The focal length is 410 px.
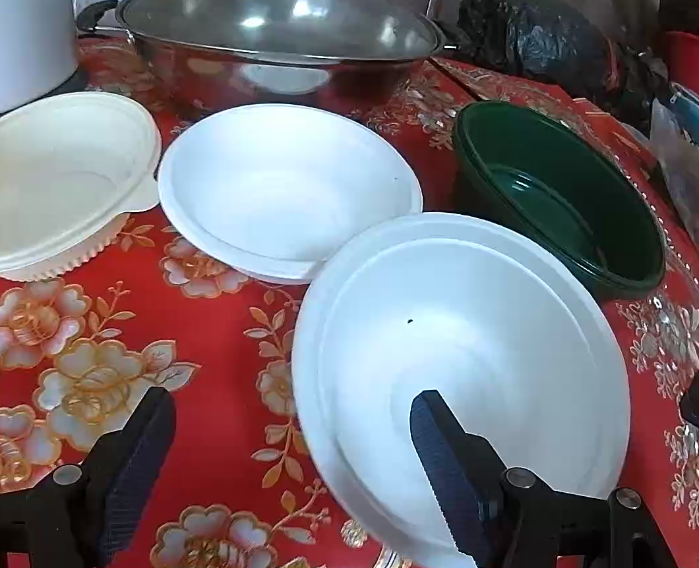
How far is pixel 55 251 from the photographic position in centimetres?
13.7

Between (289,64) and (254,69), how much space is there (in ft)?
0.073

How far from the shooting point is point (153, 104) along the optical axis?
0.284 m

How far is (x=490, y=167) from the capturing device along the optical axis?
0.994 feet

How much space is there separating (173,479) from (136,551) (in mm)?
36

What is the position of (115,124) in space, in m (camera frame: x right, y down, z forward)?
(-0.138, -0.099, 0.203)

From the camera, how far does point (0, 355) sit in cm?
14.2

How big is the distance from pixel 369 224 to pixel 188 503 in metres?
0.162

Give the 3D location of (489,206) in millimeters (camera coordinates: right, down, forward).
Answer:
(74, -41, 204)

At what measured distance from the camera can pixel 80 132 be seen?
8.14 inches

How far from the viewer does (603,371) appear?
0.159 metres

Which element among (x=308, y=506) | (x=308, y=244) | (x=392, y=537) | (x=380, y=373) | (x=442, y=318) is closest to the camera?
(x=392, y=537)

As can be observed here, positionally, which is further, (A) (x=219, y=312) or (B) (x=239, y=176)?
(B) (x=239, y=176)

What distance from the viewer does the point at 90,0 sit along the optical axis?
531 mm

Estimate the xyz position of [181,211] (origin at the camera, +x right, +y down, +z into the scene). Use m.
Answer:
(-0.072, -0.032, 0.163)

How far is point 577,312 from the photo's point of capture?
17.5 centimetres

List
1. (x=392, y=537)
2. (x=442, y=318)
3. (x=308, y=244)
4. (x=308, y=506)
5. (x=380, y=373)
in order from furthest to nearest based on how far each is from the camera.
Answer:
(x=308, y=244)
(x=442, y=318)
(x=380, y=373)
(x=308, y=506)
(x=392, y=537)

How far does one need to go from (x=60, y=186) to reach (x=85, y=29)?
0.453 feet

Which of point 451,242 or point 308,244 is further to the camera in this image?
point 308,244

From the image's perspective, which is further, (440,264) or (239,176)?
(239,176)

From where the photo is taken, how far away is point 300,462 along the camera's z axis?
6.19 inches

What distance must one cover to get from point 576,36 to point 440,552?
0.804 meters

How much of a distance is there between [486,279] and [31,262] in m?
0.204
